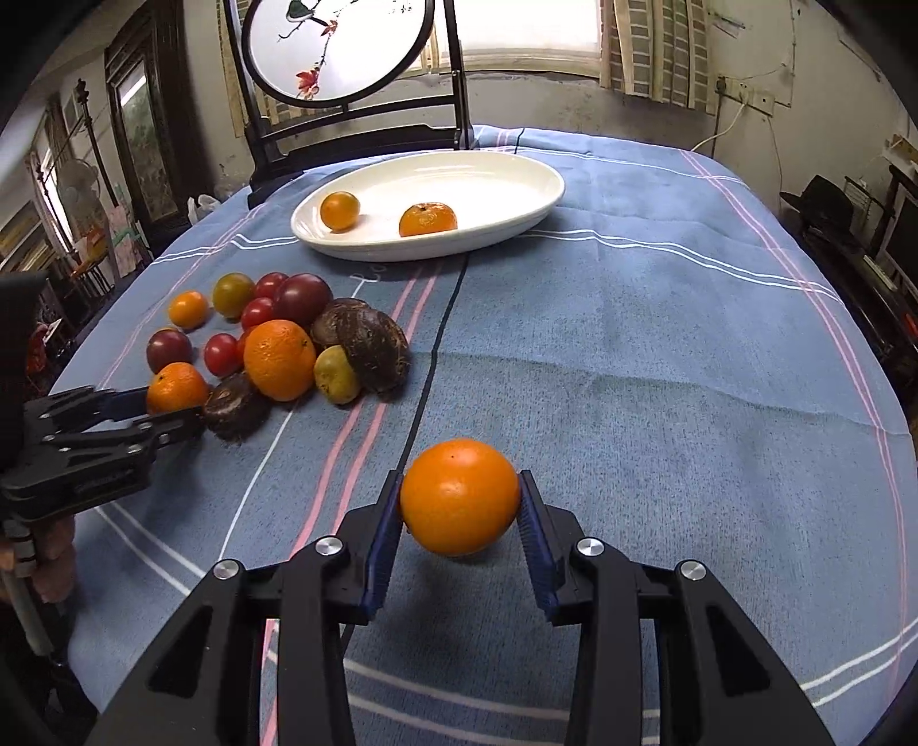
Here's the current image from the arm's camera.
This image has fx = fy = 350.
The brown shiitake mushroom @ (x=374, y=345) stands 3.7 cm high.
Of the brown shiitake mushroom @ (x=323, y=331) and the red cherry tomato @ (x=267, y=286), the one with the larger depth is the red cherry tomato.
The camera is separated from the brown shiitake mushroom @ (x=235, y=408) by 16.0 cm.
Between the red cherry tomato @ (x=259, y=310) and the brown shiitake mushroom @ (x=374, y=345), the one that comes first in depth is the brown shiitake mushroom.
